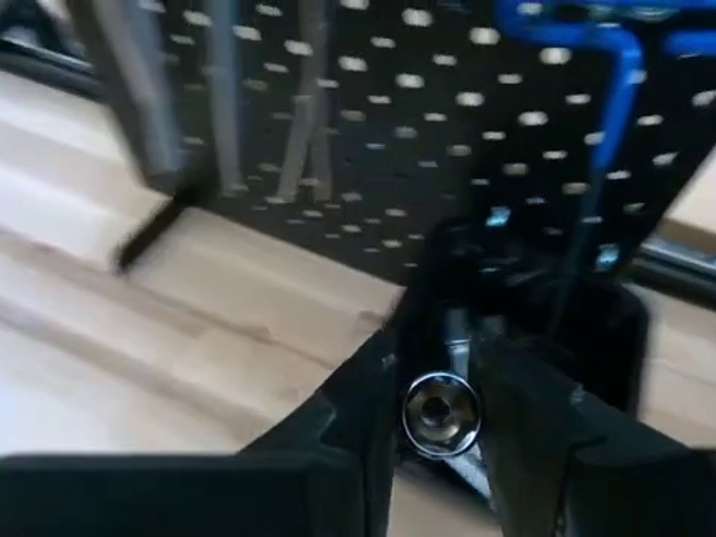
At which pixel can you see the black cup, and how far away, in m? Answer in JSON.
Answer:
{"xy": [610, 336], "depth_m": 0.204}

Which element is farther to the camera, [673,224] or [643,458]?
[673,224]

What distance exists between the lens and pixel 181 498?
0.035 metres

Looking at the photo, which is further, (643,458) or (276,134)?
(276,134)

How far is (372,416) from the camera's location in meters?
0.065

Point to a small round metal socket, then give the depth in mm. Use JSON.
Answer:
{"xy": [437, 413], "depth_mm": 92}

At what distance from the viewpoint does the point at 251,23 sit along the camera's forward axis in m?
0.207

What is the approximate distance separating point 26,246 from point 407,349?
294 mm

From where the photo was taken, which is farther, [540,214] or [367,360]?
[540,214]

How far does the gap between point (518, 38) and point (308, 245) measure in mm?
190

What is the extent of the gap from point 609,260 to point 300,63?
16.3cm

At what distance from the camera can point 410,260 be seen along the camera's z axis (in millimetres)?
281

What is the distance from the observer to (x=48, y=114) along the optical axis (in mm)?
431

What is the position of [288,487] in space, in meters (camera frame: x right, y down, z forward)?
(-0.005, 0.015, 0.034)

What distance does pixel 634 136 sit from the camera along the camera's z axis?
0.543 ft

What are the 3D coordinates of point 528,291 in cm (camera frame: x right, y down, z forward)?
(8.1, 1.1, 22.2)

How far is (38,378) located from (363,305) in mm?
195

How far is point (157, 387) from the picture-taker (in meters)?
0.288

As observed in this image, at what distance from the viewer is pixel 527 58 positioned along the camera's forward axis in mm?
166
